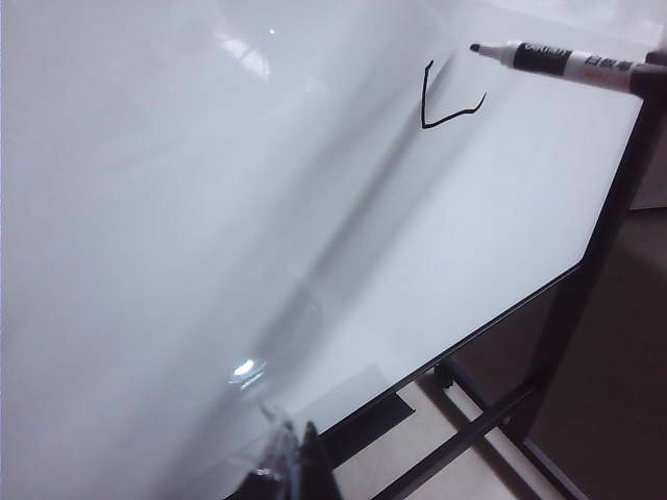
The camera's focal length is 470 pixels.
Is it point (538,279) or point (169,411) that's closer to the camera? point (169,411)
Let me know the depth of point (367,273). Measure in inches. No need to be exact. 15
Point (399,414) is how far from the camera, in inches? No need to be exact. 20
